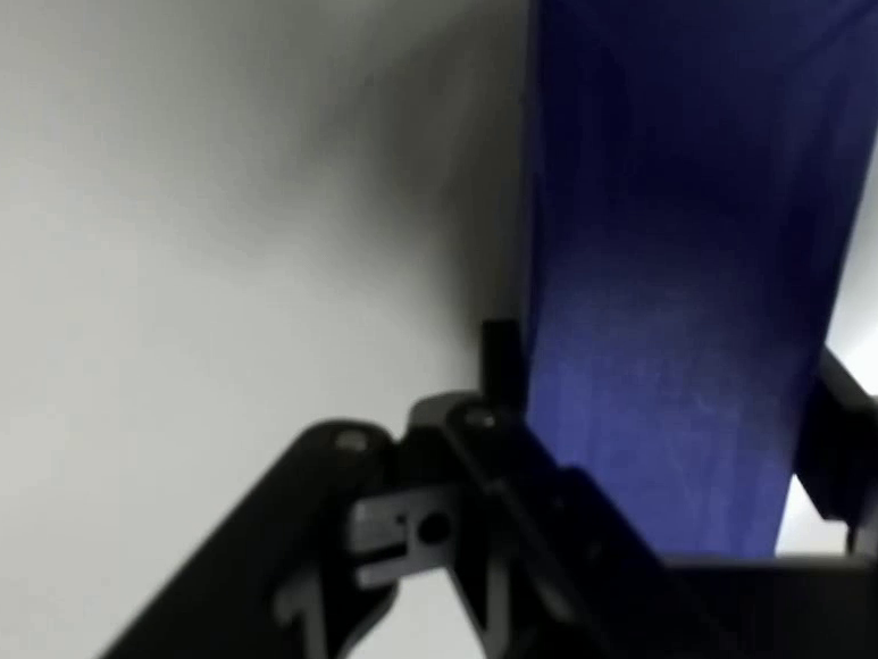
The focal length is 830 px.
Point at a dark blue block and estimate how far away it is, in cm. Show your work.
Position in the image: (710, 209)
Edges: (532, 240), (845, 252)
Span in pixels = sqrt((845 - 532)^2 + (252 - 240)^2) = 313 px
Physical span ≈ 5.0 cm
Depth = focal length * physical span / span in pixels = 830 * 5.0 / 313 = 13.3 cm
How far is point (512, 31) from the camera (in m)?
0.15
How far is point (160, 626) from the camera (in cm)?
8.4
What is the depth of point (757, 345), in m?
0.14
